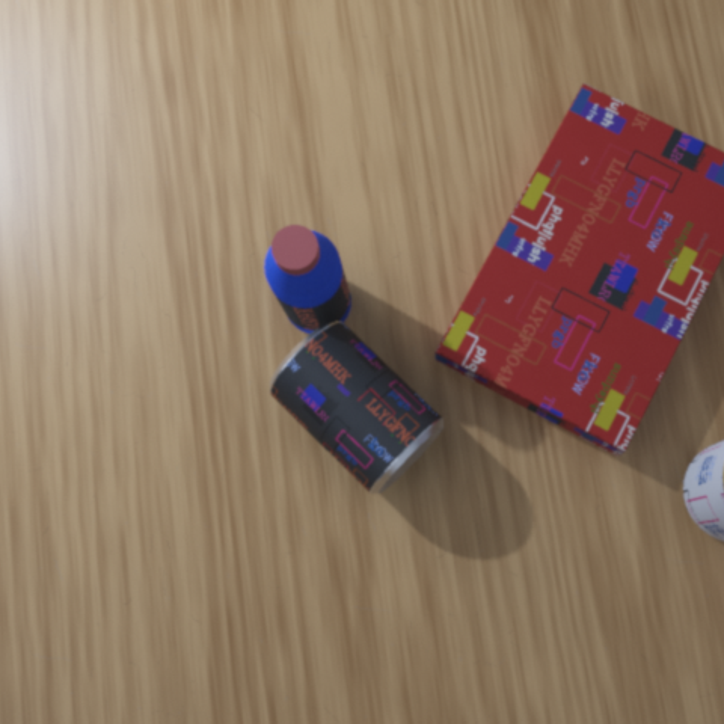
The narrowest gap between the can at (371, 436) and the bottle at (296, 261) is 0.5 centimeters.
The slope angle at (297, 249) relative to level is 0°.
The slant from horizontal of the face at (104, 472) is 0°.
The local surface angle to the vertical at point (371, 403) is 79°.
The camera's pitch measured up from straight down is 12°.
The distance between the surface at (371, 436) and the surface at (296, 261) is 13.0 centimeters.
